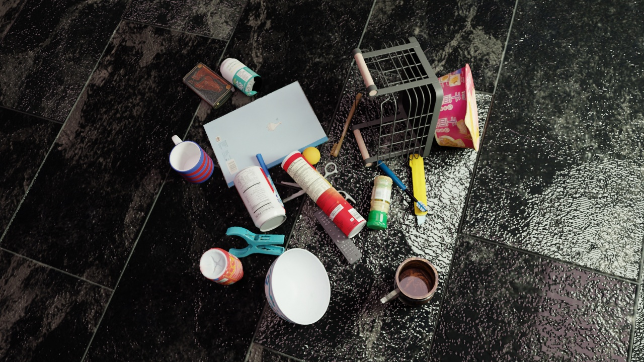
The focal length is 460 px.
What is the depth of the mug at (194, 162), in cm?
104.9
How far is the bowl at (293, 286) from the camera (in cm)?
90.2
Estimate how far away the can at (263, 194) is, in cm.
99.2
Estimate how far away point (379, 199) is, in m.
0.943
